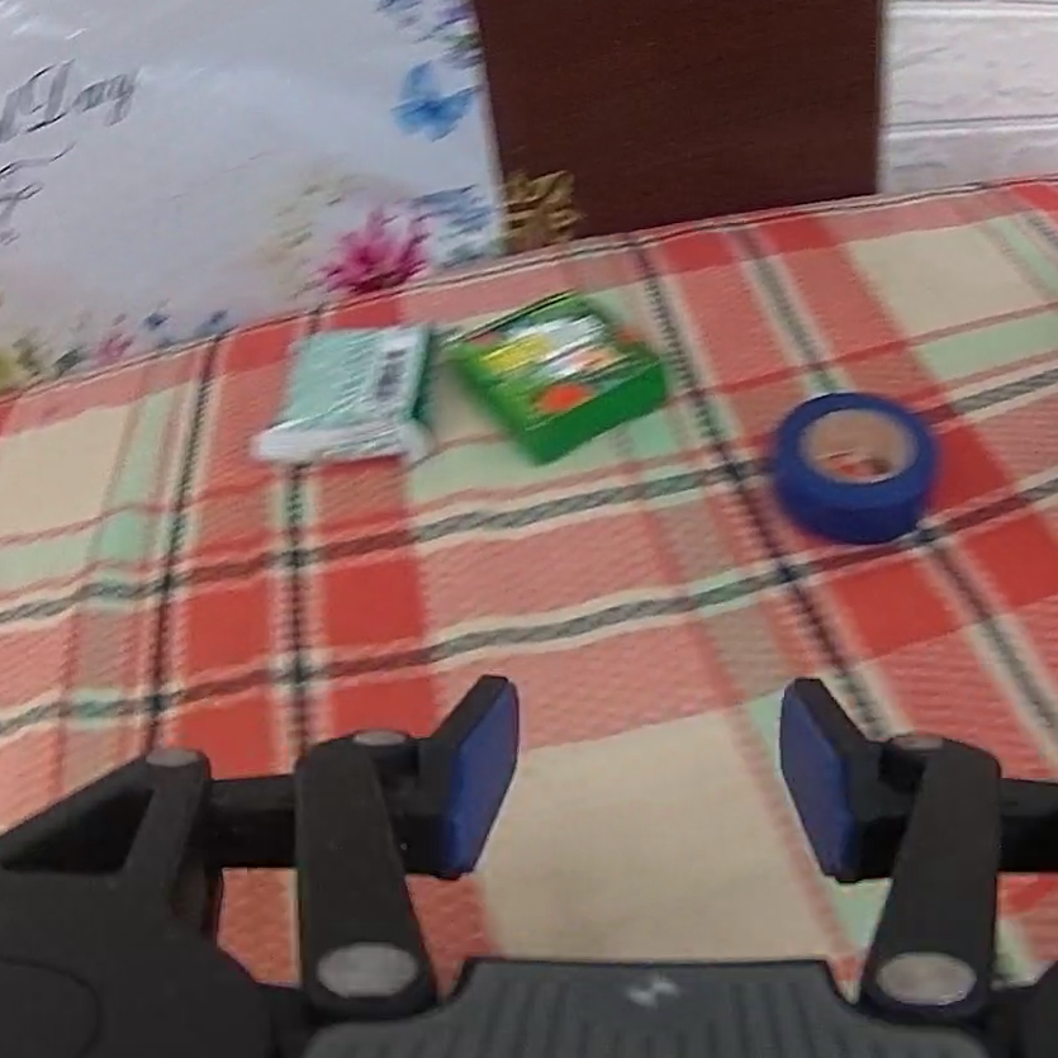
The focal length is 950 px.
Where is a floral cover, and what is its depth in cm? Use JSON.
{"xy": [41, 108], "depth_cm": 31.7}
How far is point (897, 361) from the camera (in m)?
0.34
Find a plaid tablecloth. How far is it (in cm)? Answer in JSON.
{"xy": [41, 577], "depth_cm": 27.8}
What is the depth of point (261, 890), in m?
0.20
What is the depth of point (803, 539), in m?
0.29
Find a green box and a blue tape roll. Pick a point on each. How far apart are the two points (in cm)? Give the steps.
Green box: pixel (554, 374), depth ≈ 32.1 cm
Blue tape roll: pixel (858, 469), depth ≈ 28.8 cm
Gap across the image ≈ 10.2 cm
Depth gap = 32.1 - 28.8 = 3.3 cm
Total distance = √(gap across the image² + depth gap²) = √(10.2² + 3.3²) = 10.7 cm
